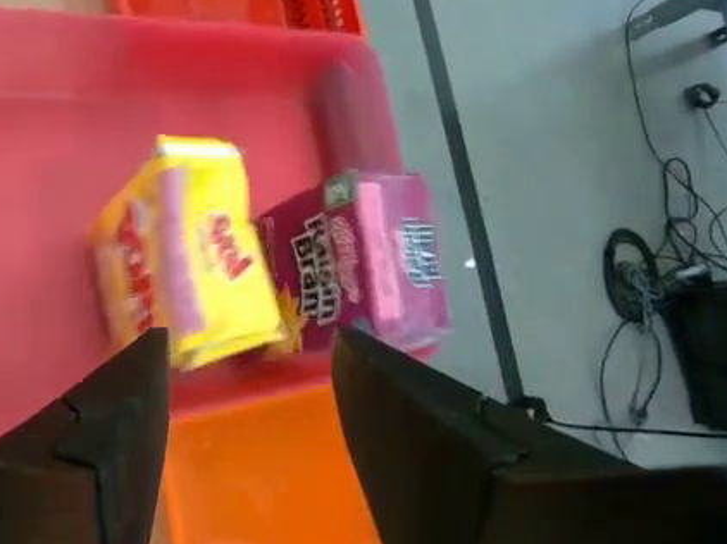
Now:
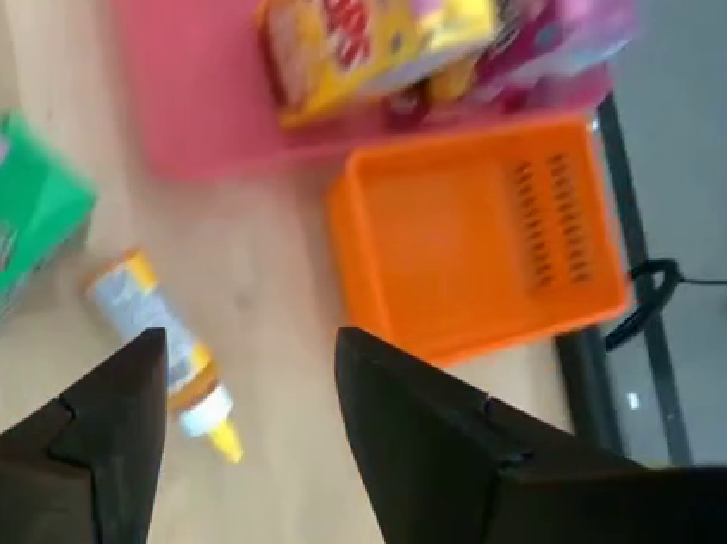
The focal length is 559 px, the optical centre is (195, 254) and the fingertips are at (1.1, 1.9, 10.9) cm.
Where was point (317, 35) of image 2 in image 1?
[121, 288]
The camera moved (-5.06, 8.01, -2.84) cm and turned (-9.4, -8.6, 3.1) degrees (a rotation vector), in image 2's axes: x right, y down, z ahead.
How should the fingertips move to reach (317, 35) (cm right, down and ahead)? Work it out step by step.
Same point in image 1: (121, 288)
Lens distortion: small
Without the rotation = (121, 288) rotated by (9.4, 8.6, -3.1) degrees = (205, 198)
Parallax in y = 198 − 35 = 163 px
Pixels from centre = 198 − 254 = -56 px
Depth = (focal length × move down − pixels from centre × move ahead) / parallax = (559 × 8.01 − (-56) × (-2.84)) / 163 = (4477.59 − 159.04) / 163 = 4318.55 / 163 = 26.5 cm
Right of the camera = (x − centre x) × depth / focal length = (317 − 195) × 26.5 / 559 = 5.8 cm
Down from the camera = (y − centre y) × depth / focal length = (35 − 254) × 26.5 / 559 = -10.4 cm
From the fingertips = (right, down, depth) − fingertips = (5.8, -10.4, 26.5) − (1.1, 1.9, 10.9) = (4.7, -12.3, 15.6) cm
Would the fingertips close on that exact spot? no
